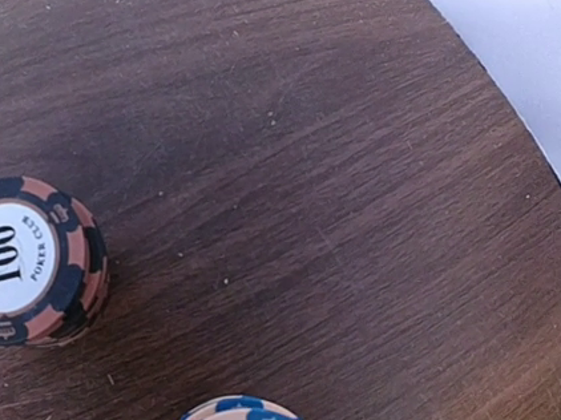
> How far is the surface at (311, 362) to the surface at (391, 210)?
approx. 60 mm
> Depth estimate for the surface at (426, 81), please.
approx. 183 mm
> Out of the surface at (311, 362) and the surface at (354, 79), which is closer in?
the surface at (311, 362)
> How far do you reckon the surface at (352, 282) is from the surface at (354, 79)?
approx. 82 mm
> I want to know how far the surface at (352, 282) is from the camera.
approx. 144 mm
> Depth ordering question: the surface at (391, 210) in front of the surface at (122, 222) relative to the camera? Yes or no?
no
> From where this photo was taken, how far away is the surface at (136, 295)?
approx. 129 mm
> Taking depth into account, what's the distance between the surface at (136, 295) and the surface at (122, 222)?
approx. 24 mm
